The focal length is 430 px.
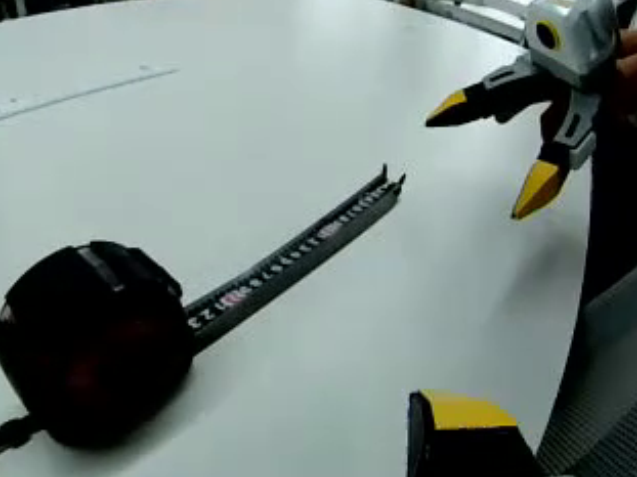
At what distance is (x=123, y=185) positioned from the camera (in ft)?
1.09

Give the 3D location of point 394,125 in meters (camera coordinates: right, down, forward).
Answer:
(0.099, -0.137, 0.530)

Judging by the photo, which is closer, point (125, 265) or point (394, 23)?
point (125, 265)

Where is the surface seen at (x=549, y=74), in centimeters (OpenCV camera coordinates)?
(22.1, -13.7, 33.9)

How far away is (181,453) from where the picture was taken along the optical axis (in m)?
0.18

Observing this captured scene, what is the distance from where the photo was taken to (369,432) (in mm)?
212

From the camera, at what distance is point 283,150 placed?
16.78 inches

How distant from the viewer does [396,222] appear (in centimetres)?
36.5

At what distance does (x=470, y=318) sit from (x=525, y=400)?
0.07m

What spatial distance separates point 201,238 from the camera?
0.990 feet

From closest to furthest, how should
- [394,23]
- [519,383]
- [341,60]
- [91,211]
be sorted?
[519,383], [91,211], [341,60], [394,23]

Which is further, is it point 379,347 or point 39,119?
point 39,119

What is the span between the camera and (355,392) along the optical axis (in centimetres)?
23.1

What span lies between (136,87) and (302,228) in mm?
329

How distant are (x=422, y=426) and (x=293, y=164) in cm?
33.5

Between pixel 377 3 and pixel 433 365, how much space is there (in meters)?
1.64

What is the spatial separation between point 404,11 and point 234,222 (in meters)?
1.51

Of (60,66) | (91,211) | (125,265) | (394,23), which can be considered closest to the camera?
(125,265)

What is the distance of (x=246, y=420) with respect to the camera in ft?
0.67

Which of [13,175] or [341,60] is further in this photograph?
[341,60]

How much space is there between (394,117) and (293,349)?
0.40 metres

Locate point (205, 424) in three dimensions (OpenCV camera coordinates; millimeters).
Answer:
(-51, 94, 197)

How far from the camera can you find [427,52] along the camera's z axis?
942 mm
